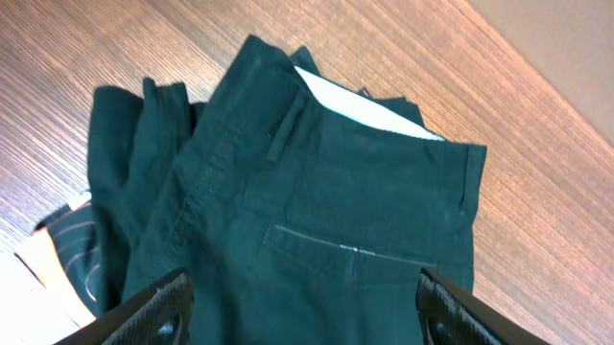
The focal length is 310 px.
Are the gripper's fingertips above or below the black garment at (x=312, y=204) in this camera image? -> below
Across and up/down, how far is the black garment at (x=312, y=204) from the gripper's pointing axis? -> 0.004m to the right, then 0.072m down
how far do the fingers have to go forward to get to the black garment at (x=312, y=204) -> approximately 0.161m
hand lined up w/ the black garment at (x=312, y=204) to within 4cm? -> no
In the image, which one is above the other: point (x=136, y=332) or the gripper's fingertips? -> the gripper's fingertips
